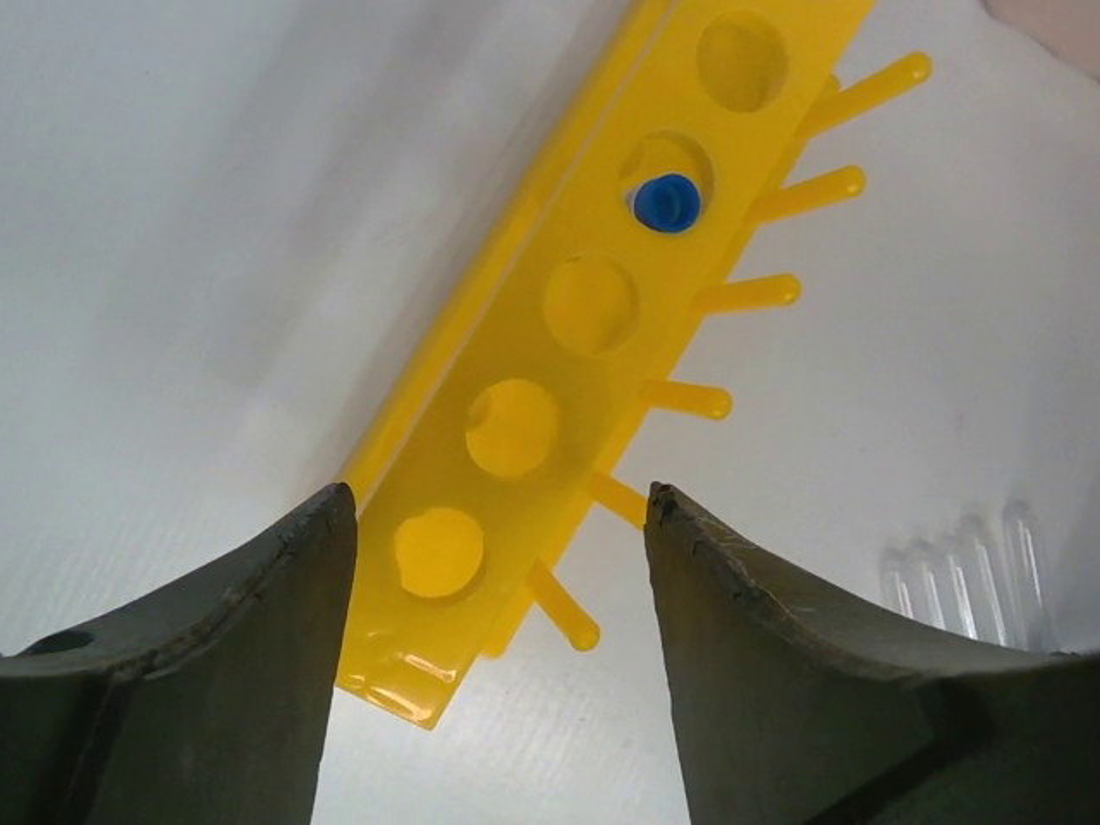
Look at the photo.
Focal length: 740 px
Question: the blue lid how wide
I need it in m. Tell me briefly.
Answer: A grasp on the blue lid requires a jaw opening of about 0.016 metres.

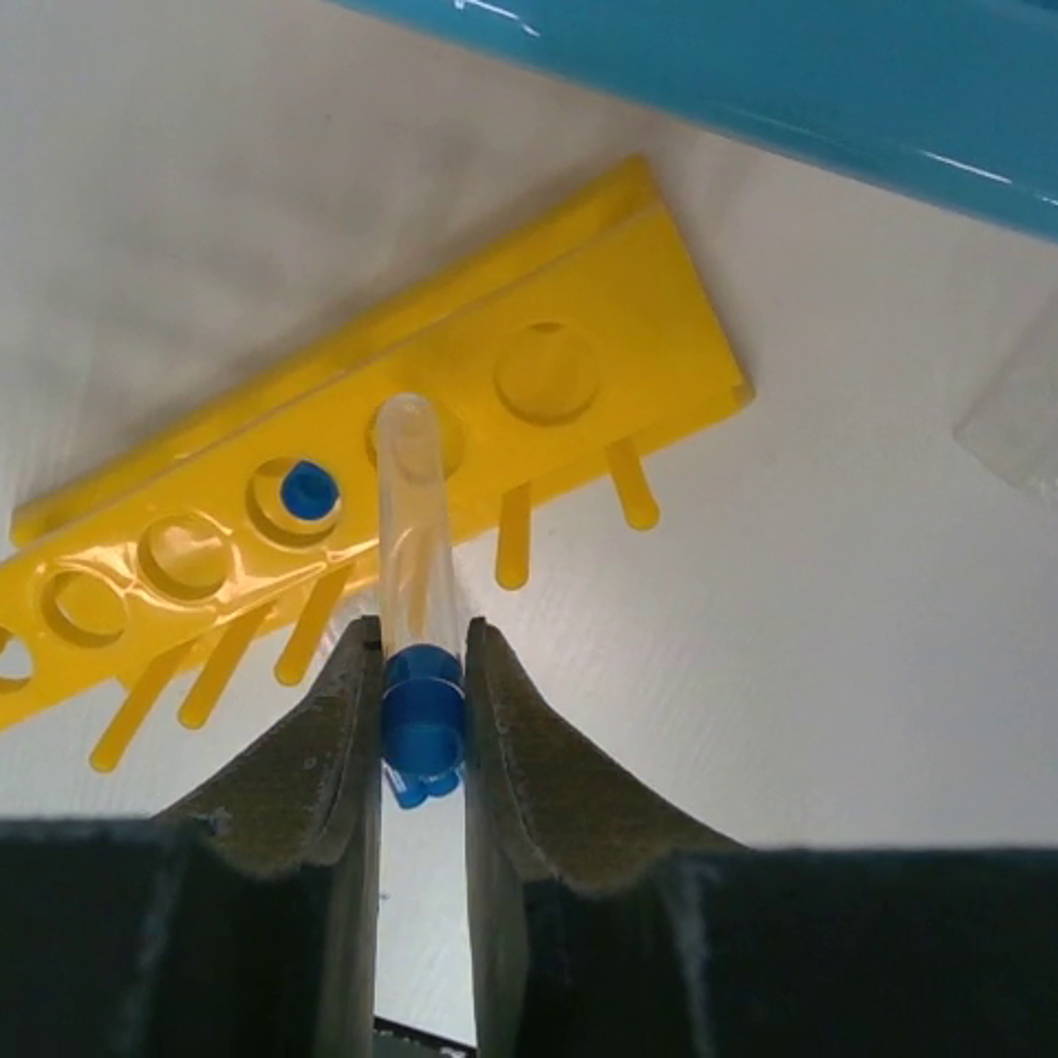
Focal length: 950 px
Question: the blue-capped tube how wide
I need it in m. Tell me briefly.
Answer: A grasp on the blue-capped tube requires a jaw opening of about 0.012 metres.

